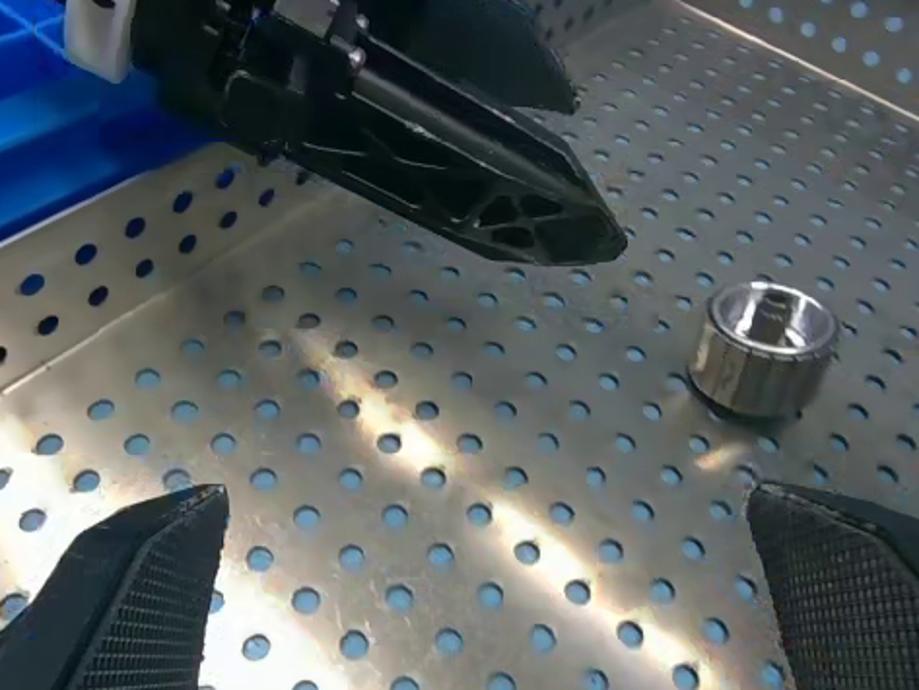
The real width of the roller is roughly 3.5 centimeters.
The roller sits 20.9 centimeters from the camera.
